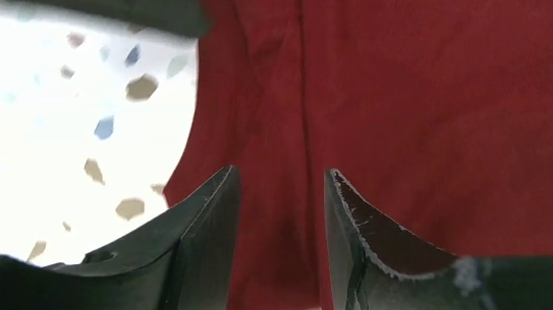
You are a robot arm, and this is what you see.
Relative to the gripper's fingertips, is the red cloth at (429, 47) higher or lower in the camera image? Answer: The red cloth at (429, 47) is higher in the camera image.
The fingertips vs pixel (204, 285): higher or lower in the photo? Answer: The fingertips are higher in the photo.
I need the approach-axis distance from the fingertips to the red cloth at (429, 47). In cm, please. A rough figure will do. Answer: Estimated 8 centimeters.
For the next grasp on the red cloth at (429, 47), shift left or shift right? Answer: It's right for the red cloth at (429, 47).
